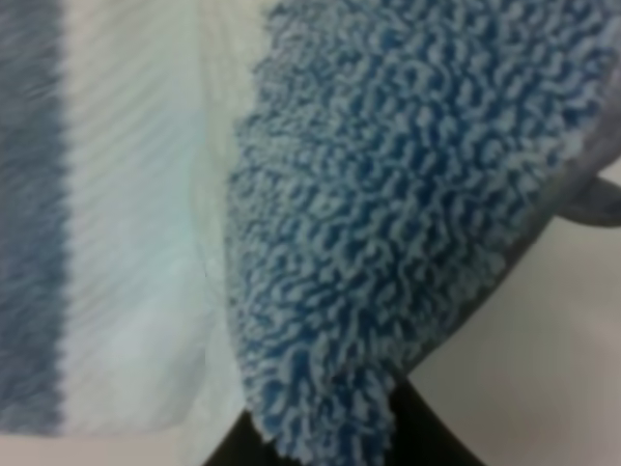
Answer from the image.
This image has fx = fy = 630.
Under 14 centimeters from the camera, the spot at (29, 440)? No.
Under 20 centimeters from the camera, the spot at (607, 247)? No.
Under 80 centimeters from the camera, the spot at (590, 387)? Yes.
